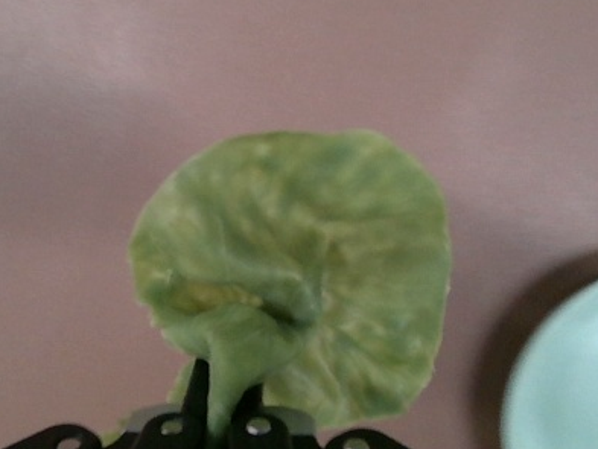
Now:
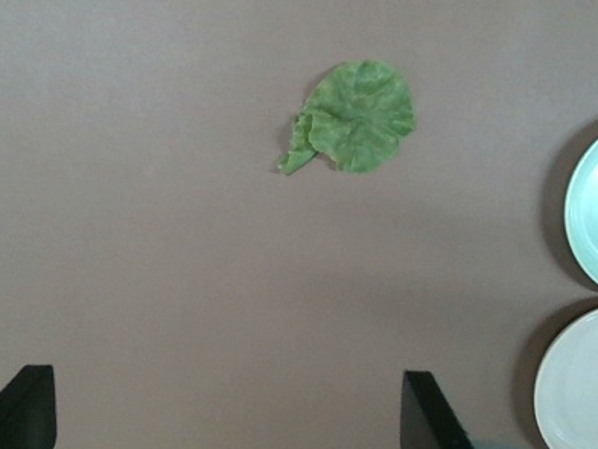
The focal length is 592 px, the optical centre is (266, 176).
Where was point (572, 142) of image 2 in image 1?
[542, 284]
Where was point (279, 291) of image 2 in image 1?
hidden
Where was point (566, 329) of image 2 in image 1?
out of view
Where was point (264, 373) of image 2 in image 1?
out of view
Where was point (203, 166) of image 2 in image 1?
out of view
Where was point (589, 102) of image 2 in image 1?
[579, 223]
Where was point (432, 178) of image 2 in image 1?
hidden
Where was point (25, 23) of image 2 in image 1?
out of view
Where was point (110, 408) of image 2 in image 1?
out of view
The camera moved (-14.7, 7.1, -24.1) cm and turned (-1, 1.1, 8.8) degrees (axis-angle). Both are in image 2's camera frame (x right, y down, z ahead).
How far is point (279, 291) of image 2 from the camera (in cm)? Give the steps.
Same point in image 1: hidden, so can't triangulate
Depth by eye ≈ 62.3 cm
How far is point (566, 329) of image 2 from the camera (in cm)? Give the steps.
Same point in image 1: out of view, so can't triangulate
Depth by eye ≈ 60.4 cm
